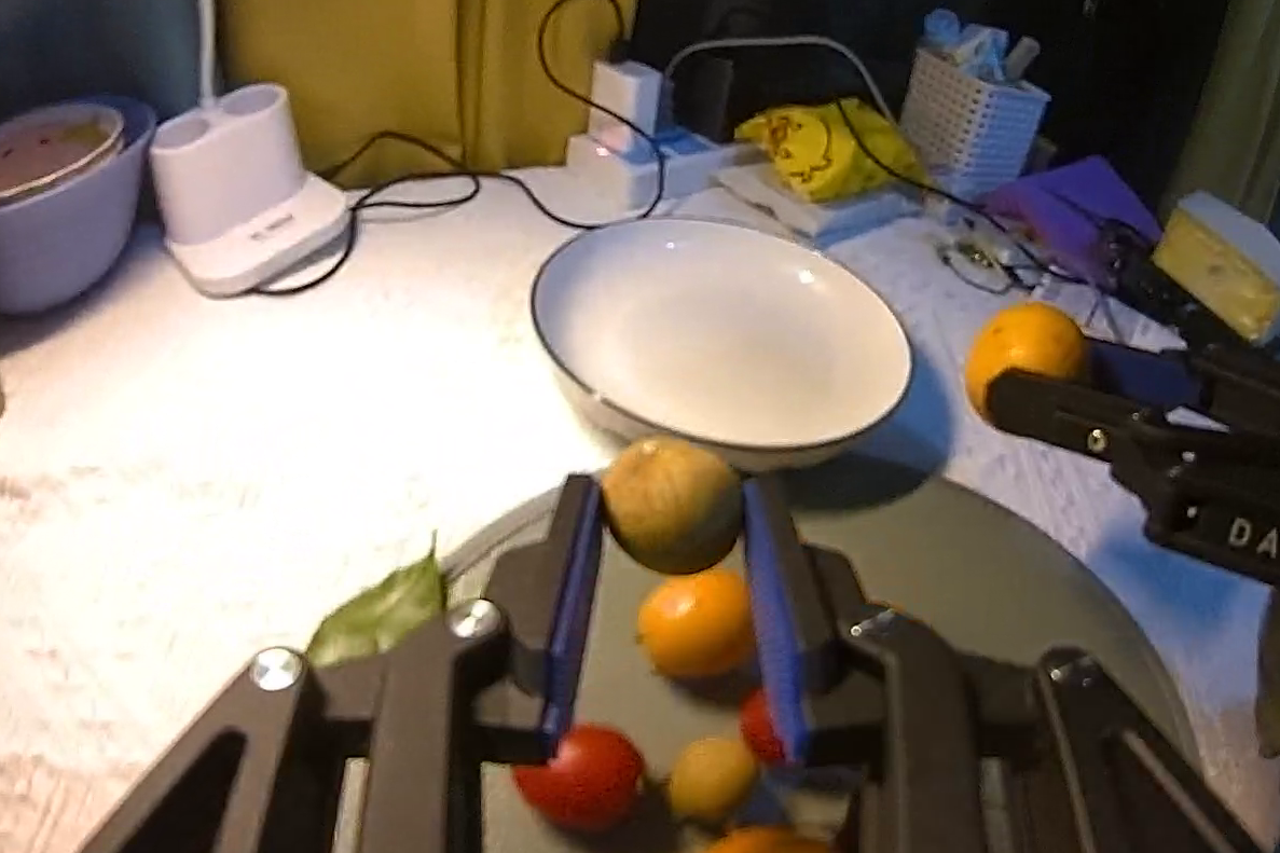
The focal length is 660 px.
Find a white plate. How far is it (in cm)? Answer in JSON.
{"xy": [734, 340], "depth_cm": 32.0}
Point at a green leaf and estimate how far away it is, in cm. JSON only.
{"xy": [381, 617], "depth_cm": 17.8}
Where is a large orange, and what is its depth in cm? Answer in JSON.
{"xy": [1040, 340], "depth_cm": 17.1}
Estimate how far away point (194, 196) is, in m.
0.280
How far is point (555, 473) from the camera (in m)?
0.244
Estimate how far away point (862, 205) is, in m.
0.441
